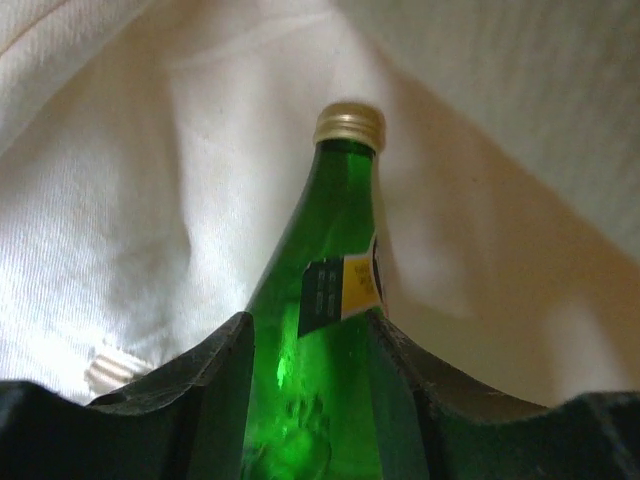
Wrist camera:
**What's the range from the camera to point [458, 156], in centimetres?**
approx. 20.1 cm

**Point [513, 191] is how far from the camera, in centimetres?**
approx. 20.3 cm

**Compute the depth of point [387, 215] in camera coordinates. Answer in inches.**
approx. 7.9 in

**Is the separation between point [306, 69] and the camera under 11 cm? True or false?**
false

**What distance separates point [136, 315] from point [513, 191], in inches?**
approx. 7.1 in

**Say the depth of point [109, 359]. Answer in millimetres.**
approx. 187 mm

